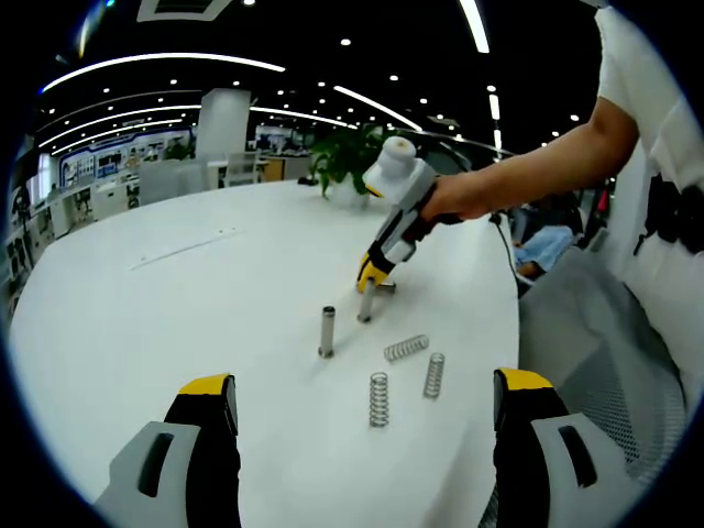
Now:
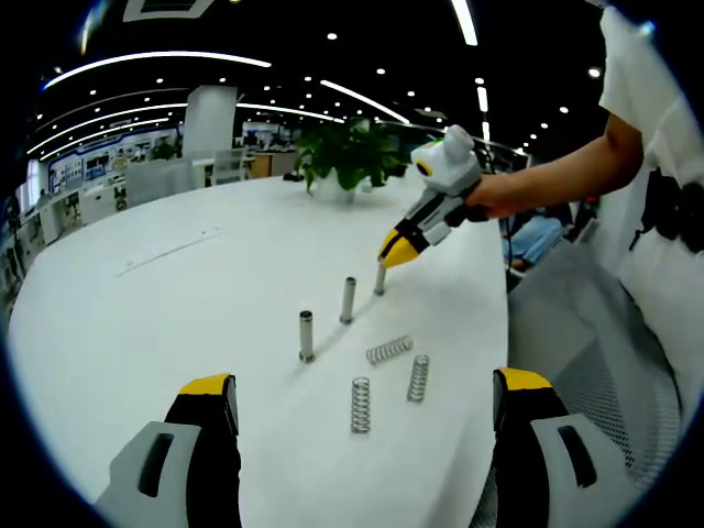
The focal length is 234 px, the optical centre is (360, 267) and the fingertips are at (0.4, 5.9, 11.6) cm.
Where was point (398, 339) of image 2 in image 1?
[415, 337]
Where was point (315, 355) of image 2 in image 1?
[334, 351]
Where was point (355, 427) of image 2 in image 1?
[373, 421]
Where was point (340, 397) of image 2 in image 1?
[357, 393]
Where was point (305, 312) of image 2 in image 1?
[328, 308]
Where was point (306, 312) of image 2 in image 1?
[329, 308]
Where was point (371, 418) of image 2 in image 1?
[389, 412]
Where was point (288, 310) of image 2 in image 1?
[303, 308]
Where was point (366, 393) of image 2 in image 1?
[385, 388]
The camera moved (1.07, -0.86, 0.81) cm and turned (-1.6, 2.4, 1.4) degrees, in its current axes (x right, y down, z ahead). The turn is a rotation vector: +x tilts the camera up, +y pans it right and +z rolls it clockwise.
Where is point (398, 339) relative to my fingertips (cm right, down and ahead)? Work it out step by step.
Same point in image 1: (415, 337)
Lens distortion: too large to triangulate
Estimated depth ≈ 25.7 cm
Right of the camera ≈ 4.3 cm
Down from the camera ≈ 8.2 cm
Offset = (right, down, depth) − fingertips = (4.3, 8.2, 25.7) − (0.4, 5.9, 11.6) = (3.9, 2.3, 14.1) cm
Between the fingers? no
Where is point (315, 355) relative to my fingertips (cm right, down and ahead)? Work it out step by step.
Same point in image 1: (334, 351)
Lens distortion: too large to triangulate
Estimated depth ≈ 22.9 cm
Right of the camera ≈ -4.8 cm
Down from the camera ≈ 9.2 cm
Offset = (right, down, depth) − fingertips = (-4.8, 9.2, 22.9) − (0.4, 5.9, 11.6) = (-5.2, 3.3, 11.3) cm
Between the fingers? no
